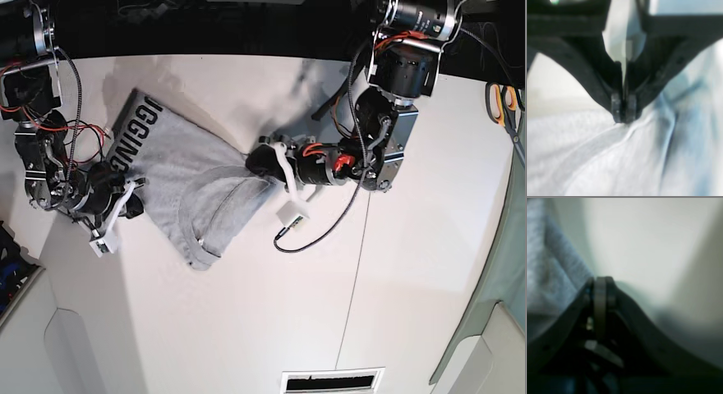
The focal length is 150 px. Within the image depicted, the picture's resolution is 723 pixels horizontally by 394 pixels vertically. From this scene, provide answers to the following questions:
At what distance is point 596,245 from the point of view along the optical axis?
12.3cm

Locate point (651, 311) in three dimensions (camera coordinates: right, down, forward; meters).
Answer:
(0.021, 0.013, 0.129)

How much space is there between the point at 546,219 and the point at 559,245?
0.89 inches

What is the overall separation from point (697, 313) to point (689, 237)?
6.0 centimetres

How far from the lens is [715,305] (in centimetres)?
13.0

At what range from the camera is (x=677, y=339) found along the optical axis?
0.430 feet

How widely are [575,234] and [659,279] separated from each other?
0.080m

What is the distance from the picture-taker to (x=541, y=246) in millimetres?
111

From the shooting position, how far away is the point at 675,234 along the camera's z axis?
0.125 metres

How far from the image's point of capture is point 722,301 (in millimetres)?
130

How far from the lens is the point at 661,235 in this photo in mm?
125

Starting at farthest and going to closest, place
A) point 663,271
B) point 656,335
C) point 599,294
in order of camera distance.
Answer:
point 663,271 > point 599,294 > point 656,335

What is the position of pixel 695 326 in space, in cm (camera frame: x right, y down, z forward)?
(5.6, 2.5, 13.1)

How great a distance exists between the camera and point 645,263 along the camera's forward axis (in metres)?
0.126

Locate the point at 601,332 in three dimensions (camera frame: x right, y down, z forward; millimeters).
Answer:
(-15, 23, 95)

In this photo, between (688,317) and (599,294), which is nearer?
(599,294)

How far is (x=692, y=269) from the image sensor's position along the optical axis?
12.7cm

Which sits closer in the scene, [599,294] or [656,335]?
[656,335]

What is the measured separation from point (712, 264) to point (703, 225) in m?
0.031

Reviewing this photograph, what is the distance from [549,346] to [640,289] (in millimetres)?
87

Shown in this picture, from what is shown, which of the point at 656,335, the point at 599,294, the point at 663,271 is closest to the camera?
the point at 656,335

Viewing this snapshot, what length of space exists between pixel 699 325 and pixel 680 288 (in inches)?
1.33
